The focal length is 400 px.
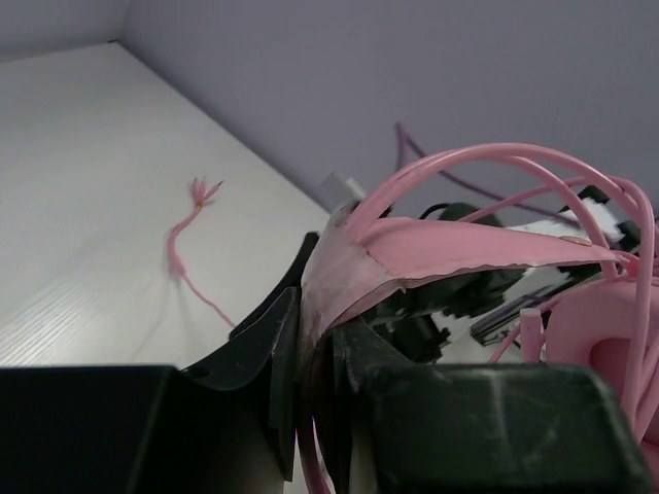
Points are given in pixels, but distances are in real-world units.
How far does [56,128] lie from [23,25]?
0.176m

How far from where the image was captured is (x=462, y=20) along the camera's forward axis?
664mm

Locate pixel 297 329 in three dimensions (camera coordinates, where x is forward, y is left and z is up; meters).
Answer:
(0.121, 0.011, -0.023)

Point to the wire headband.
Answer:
(494,160)

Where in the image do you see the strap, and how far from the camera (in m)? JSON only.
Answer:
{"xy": [432, 252], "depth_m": 0.132}

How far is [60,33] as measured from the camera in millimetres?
681

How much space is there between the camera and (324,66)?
0.763m

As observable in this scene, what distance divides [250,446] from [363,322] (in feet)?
0.173

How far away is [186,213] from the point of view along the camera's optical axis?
2.117 ft

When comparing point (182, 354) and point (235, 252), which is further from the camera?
point (235, 252)

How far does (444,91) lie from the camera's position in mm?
731

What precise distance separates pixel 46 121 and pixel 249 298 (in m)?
0.397

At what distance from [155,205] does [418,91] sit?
1.649ft

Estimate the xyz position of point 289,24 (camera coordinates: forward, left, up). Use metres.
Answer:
(0.739, 0.079, 0.423)

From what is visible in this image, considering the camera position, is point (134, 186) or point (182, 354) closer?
point (182, 354)

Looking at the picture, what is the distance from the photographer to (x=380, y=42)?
716mm

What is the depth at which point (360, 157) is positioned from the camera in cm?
84.2

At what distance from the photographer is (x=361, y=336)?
97 mm

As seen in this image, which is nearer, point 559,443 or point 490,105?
point 559,443
